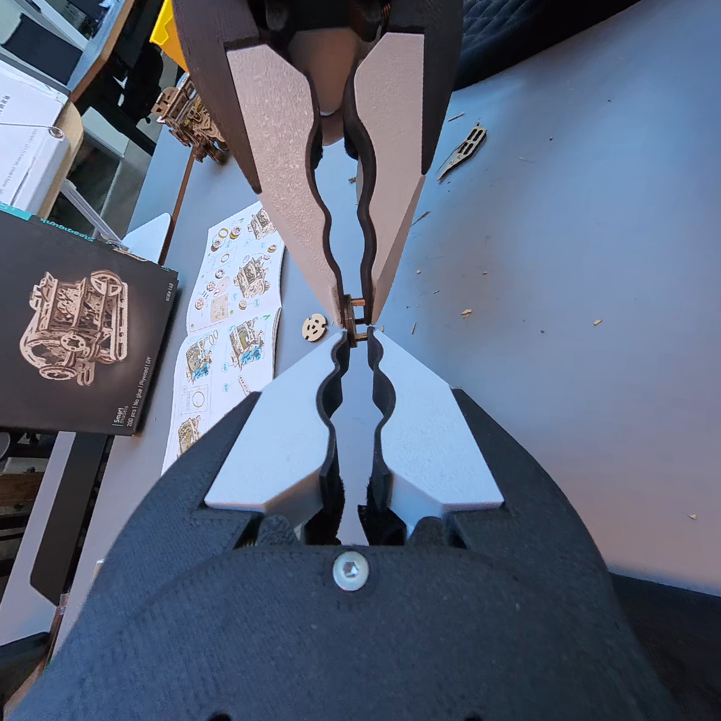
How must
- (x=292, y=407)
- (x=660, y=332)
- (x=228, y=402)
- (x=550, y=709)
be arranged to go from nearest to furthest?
1. (x=550, y=709)
2. (x=292, y=407)
3. (x=660, y=332)
4. (x=228, y=402)

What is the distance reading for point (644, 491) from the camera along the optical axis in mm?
128

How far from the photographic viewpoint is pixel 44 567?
0.359 metres

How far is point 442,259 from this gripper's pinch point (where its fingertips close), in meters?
0.098

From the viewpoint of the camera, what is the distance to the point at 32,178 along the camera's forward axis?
1.059 feet

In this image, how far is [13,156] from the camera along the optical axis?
326 mm

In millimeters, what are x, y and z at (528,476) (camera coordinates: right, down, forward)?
(38, 27, 69)

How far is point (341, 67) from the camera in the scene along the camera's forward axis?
0.124 m

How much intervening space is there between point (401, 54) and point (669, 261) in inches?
6.04

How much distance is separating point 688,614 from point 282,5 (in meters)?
0.240

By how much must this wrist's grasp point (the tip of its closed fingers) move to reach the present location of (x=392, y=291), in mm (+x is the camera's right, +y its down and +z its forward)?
(24, -37, 71)

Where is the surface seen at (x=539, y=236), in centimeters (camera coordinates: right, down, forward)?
(10.7, -7.4, 18.1)

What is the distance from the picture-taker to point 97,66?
155.1cm

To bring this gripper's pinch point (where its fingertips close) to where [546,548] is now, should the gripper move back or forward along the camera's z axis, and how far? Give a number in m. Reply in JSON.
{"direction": "back", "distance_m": 0.096}

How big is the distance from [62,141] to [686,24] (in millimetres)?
555

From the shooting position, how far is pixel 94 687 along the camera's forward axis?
0.039m

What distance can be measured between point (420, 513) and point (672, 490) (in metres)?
0.130

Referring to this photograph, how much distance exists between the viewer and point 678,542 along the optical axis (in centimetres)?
12.0

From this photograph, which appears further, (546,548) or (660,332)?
(660,332)

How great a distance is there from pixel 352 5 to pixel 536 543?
16.0 cm

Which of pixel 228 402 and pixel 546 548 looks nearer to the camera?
pixel 546 548

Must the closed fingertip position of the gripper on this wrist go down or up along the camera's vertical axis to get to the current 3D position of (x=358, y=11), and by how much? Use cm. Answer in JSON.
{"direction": "up", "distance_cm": 9.9}

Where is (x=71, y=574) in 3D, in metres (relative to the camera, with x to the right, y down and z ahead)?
(-0.318, 0.236, 0.334)

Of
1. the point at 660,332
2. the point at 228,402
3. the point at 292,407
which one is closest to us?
the point at 292,407

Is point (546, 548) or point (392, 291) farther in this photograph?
point (392, 291)

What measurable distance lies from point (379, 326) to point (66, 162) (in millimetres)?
442

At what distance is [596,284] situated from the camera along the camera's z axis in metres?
0.159
